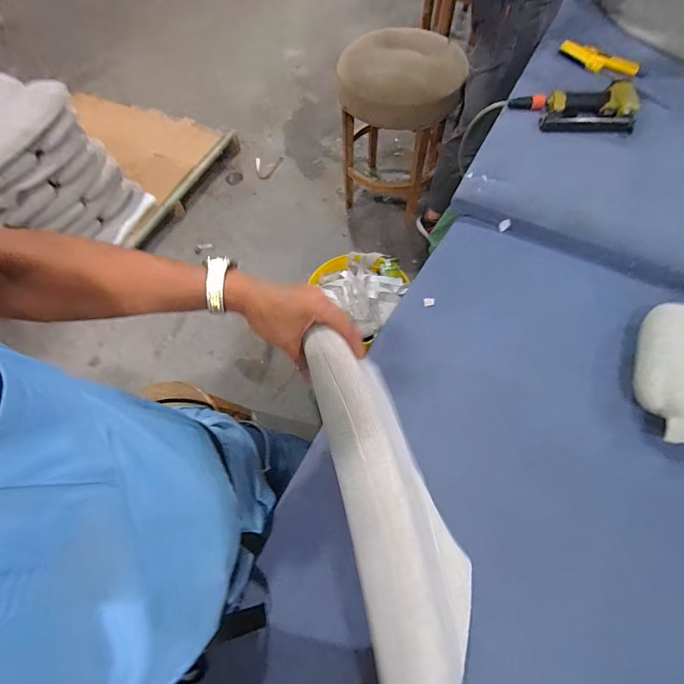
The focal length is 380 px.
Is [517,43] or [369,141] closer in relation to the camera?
[517,43]

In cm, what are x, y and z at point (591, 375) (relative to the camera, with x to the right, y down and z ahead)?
(37.9, 5.1, 57.7)

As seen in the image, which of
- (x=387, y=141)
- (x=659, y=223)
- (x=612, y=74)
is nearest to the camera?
(x=659, y=223)

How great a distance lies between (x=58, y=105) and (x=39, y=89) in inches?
2.94

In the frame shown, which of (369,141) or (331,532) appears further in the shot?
(369,141)

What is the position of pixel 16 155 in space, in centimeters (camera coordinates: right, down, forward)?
(-107.3, -61.5, 125.2)

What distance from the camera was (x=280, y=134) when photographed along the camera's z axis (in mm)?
2035

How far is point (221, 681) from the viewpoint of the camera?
0.445m

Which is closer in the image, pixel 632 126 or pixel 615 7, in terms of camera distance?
pixel 632 126

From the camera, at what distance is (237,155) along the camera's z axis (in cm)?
200.6

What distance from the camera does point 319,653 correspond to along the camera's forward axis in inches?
18.25

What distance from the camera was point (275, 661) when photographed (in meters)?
0.460

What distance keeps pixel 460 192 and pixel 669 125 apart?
46.4 centimetres

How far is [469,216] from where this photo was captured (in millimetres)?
763

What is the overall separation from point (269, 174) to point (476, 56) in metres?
1.163

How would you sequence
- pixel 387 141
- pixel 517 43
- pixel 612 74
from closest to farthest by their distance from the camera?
1. pixel 612 74
2. pixel 517 43
3. pixel 387 141

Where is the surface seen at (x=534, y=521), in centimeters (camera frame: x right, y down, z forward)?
(26.9, 25.0, 52.9)

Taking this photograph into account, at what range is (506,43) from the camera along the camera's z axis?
982 mm

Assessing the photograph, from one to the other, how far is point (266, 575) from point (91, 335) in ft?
4.393

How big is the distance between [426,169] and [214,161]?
107.0 cm

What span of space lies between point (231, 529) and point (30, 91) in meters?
1.718

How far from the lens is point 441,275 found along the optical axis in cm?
70.2

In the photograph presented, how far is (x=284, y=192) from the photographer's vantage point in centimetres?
191.3
